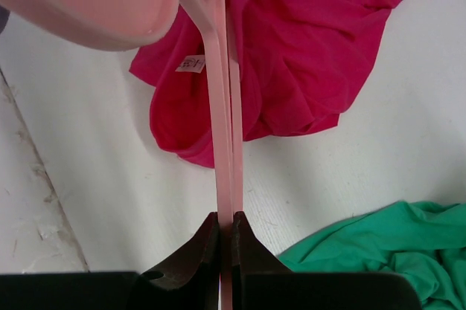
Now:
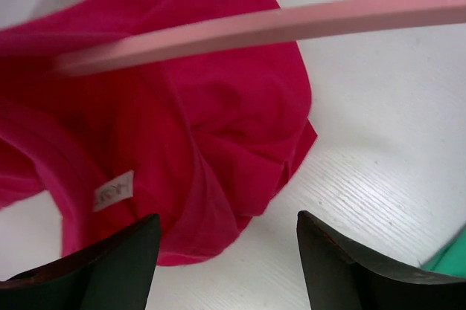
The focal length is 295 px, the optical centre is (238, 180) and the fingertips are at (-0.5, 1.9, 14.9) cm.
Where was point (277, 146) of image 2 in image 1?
[319, 104]
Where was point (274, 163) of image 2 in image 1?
[311, 113]
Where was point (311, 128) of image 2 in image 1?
[337, 119]
